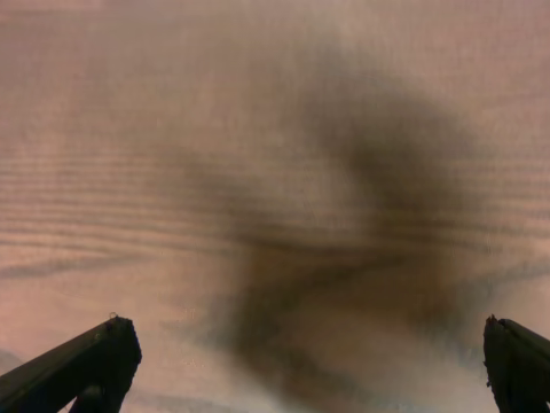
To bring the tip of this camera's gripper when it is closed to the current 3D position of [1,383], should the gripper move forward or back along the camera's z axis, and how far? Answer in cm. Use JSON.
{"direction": "back", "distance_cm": 3.0}

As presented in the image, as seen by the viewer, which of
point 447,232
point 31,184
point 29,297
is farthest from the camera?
point 31,184

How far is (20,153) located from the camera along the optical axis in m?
0.251

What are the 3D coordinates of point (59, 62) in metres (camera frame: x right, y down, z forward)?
(-0.148, -0.099, 0.268)

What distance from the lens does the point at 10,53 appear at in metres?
0.281

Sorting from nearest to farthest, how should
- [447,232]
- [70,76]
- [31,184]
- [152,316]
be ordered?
[447,232] → [152,316] → [31,184] → [70,76]

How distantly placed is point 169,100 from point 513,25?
20.7 centimetres

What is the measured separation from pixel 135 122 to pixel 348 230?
14.8 centimetres

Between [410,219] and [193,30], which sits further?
[193,30]

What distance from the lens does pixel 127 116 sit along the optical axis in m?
0.240

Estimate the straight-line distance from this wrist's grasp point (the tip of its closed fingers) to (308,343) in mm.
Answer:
87

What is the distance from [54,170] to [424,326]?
0.231 metres

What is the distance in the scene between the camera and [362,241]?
0.602ft

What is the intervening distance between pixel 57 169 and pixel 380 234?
0.651 feet

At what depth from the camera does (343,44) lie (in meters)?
0.220

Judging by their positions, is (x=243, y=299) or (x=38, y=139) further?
(x=38, y=139)

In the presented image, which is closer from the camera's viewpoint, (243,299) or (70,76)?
(243,299)

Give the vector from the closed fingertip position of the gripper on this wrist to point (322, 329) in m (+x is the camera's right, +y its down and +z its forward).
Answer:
(0.016, 0.025, 0.081)

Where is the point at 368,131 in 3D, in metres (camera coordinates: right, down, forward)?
(0.051, -0.041, 0.200)

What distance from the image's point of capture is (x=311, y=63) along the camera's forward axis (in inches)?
8.71

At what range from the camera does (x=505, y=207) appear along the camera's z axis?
6.76 inches

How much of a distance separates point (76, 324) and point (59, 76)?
0.166m

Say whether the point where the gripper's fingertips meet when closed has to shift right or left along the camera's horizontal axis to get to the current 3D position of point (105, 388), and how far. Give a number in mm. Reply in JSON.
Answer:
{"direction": "left", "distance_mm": 46}

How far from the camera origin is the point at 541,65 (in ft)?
0.617

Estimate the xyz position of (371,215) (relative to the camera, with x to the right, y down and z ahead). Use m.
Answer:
(0.050, 0.004, 0.186)

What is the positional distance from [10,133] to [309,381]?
0.803ft

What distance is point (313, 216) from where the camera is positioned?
0.634ft
